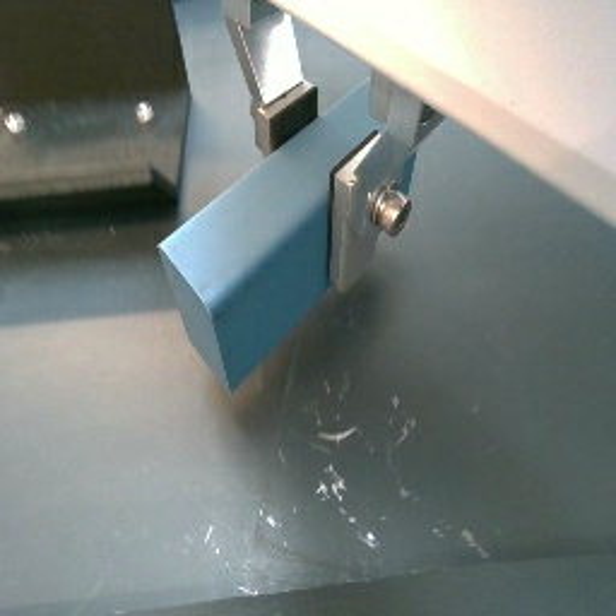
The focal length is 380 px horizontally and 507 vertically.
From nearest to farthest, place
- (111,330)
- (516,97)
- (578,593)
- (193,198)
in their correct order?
(516,97) < (578,593) < (111,330) < (193,198)

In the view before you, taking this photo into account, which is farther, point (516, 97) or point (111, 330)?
point (111, 330)

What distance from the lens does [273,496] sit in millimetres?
135

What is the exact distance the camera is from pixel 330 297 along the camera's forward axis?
0.570ft

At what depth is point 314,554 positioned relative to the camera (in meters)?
0.13

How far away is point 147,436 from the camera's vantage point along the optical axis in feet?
0.48

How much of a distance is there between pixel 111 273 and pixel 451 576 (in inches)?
6.73

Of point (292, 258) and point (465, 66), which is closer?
point (465, 66)

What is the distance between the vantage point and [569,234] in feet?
0.62

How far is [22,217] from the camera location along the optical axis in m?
0.20

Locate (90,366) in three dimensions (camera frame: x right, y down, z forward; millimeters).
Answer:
(-90, 19, 159)

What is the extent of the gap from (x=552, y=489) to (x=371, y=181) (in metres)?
0.11

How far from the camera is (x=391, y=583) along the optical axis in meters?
0.11

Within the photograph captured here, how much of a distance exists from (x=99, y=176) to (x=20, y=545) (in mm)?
108

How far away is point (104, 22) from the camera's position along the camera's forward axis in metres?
0.21

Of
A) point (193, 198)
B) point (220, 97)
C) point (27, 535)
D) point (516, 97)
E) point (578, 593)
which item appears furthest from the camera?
point (220, 97)

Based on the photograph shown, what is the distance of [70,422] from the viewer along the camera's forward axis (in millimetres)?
149

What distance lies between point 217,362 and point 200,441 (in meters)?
0.03

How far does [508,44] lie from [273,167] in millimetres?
83

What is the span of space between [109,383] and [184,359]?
31 millimetres

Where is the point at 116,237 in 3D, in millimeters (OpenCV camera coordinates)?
(-95, -28, 193)

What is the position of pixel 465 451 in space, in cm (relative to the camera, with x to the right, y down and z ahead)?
(6.2, 4.1, 14.1)
